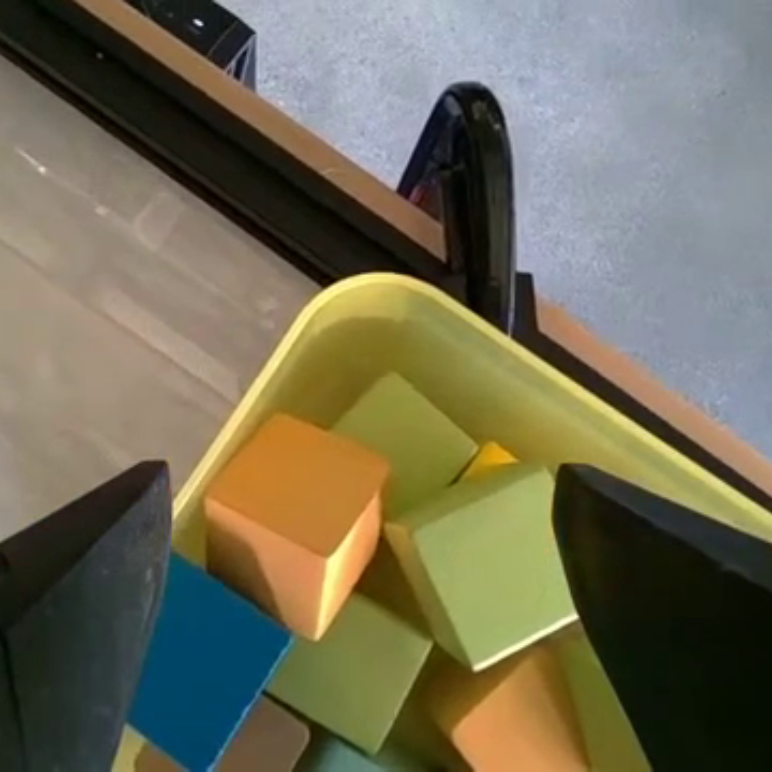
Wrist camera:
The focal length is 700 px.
### To pan the camera from the orange block at 502,710 toward the green block at 346,674, which way should it turn, right or left? Answer in JSON.
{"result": "left"}

### Suppose each object is pasted where the other one was. Is the orange block at 502,710 now to the right or left of the green block at 346,674? Answer in JSON.
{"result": "left"}

